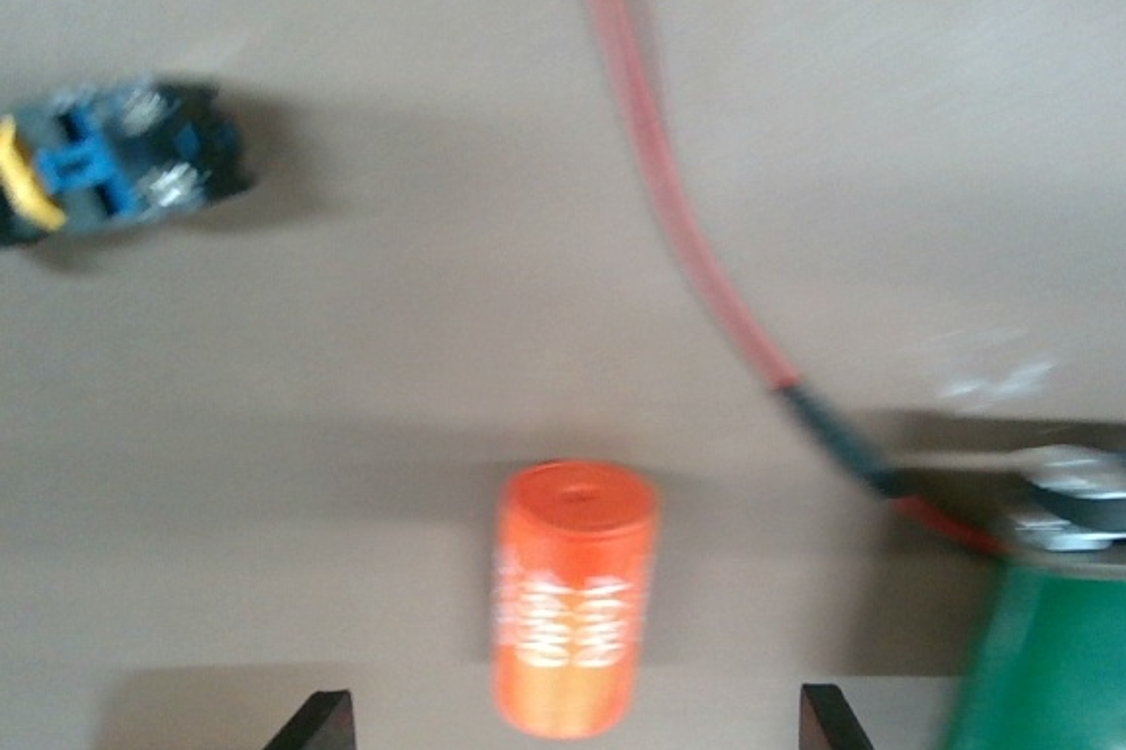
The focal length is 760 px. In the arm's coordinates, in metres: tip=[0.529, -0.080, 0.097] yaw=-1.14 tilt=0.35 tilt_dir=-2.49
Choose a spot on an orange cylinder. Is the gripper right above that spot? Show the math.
Orange cylinder: at (577, 519)
Spot straight below the gripper: (576, 548)
Offset right in the picture ≈ 0.000 m
Offset up in the picture ≈ 0.004 m
Picture right, in the arm's axes = (cos(yaw), sin(yaw)) = (cos(-1.14), sin(-1.14)) = (0.418, -0.909)
Picture up, in the arm's axes = (-sin(yaw), cos(yaw)) = (0.909, 0.418)
Move = offset right × picture right + offset up × picture up = 0.000 × (0.418, -0.909) + 0.004 × (0.909, 0.418) = (0.004, 0.002) m
Goal = tip + move = (0.529, -0.080) + (0.004, 0.002) = (0.533, -0.078) m
Distance to move = √(0.004² + 0.002²) = 0.004 m
Lined up (within 0.02 m)? 0.004 < 0.02, so yes
